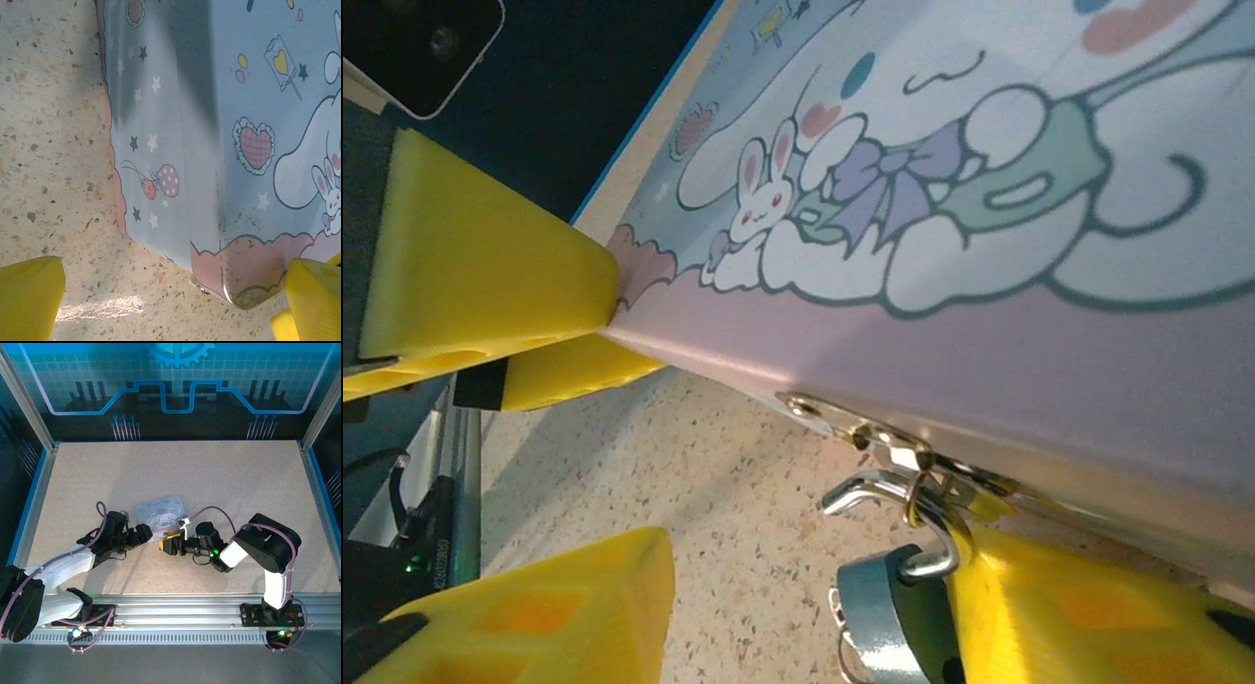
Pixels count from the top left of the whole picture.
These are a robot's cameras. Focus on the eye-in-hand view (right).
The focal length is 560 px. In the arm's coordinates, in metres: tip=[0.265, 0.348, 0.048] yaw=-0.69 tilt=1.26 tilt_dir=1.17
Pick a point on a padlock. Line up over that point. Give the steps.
Padlock: at (893, 627)
Going straight down, the gripper lands at: (849, 570)
Gap right in the image ≈ 0.005 m
Gap up in the image ≈ -0.010 m
Image right, in the arm's axes = (cos(yaw), sin(yaw)) = (cos(-0.69), sin(-0.69)) = (0.771, -0.637)
Image up, in the arm's axes = (-sin(yaw), cos(yaw)) = (0.637, 0.771)
Move = gap right * image right + gap up * image up = 0.005 * (0.771, -0.637) + (-0.010) * (0.637, 0.771) = (-0.003, -0.011) m
Target = tip + move = (0.265, 0.348) + (-0.003, -0.011) = (0.262, 0.337) m
Distance to move = sqrt((-0.003)^2 + (-0.011)^2) = 0.011 m
Lined up to begin with (within 0.02 m)? 0.011 < 0.02, so yes
